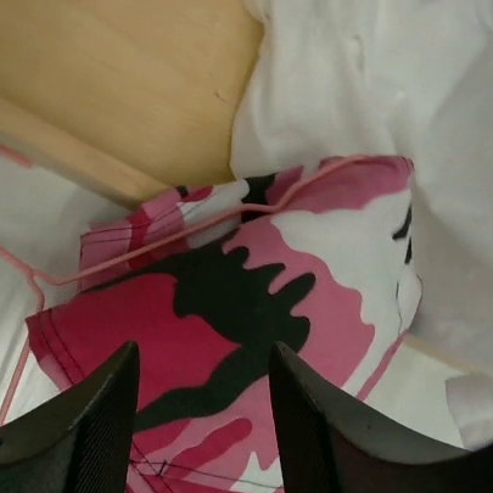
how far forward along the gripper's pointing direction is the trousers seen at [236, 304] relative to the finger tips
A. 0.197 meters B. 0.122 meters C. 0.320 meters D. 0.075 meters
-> D
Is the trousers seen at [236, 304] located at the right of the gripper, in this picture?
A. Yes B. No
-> A
